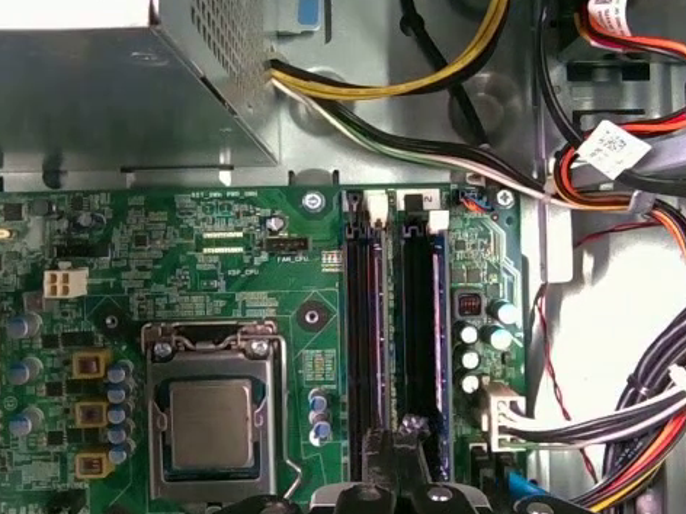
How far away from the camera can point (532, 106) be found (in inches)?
8.93

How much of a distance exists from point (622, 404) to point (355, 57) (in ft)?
0.519

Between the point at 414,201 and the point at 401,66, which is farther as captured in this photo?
the point at 401,66

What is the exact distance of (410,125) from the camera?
0.227 m

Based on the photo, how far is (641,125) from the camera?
0.165m

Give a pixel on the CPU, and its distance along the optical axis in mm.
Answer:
[211, 423], 213 mm

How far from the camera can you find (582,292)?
235 mm

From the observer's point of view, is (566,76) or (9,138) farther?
(566,76)

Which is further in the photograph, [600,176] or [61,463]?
[61,463]

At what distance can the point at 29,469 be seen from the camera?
0.723ft

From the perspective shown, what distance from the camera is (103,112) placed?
0.415 ft

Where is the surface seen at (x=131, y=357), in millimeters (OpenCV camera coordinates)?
(-79, 38, 219)

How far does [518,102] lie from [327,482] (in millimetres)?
166

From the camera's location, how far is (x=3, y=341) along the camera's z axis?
21.9 cm

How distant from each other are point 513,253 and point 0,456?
0.208m

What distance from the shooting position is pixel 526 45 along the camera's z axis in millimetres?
226

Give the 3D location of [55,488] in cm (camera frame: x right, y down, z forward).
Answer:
(-10.7, 8.7, 22.0)

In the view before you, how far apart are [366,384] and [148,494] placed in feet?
0.302

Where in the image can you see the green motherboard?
[70, 251]
